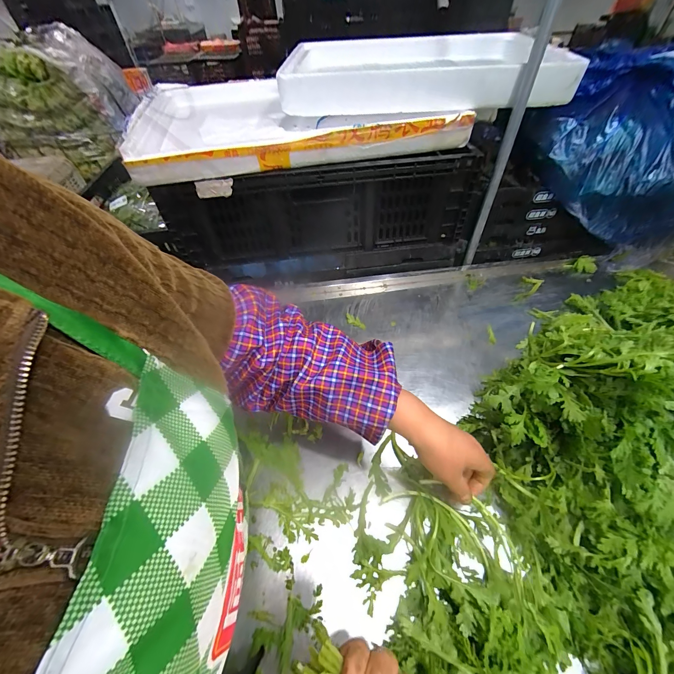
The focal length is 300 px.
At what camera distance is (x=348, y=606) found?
0.351 meters

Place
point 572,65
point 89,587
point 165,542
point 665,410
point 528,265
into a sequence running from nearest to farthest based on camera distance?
1. point 89,587
2. point 165,542
3. point 665,410
4. point 572,65
5. point 528,265

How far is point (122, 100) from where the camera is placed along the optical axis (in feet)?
5.898

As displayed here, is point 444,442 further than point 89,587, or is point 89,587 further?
point 444,442

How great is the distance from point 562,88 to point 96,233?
28.33 inches

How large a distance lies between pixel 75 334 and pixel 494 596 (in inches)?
17.45

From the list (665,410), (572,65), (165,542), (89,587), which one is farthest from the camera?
(572,65)

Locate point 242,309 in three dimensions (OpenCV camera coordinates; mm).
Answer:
(-100, -29, 318)

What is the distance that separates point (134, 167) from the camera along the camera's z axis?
0.483 m

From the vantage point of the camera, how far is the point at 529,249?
733mm

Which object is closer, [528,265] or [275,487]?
[275,487]

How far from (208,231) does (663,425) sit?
730mm

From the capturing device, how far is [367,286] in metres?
0.700

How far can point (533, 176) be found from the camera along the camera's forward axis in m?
0.644

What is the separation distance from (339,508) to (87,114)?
7.464 feet

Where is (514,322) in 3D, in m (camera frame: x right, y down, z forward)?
(0.360, -0.029, 0.614)

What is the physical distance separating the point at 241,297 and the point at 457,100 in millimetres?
563

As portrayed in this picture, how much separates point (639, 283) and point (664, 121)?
299mm

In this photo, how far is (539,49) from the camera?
1.434 ft

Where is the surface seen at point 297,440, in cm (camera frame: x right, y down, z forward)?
(-6.3, 16.3, 47.7)

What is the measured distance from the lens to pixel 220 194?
550 mm

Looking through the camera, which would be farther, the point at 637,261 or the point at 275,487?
the point at 637,261

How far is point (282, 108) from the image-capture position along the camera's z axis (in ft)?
1.999
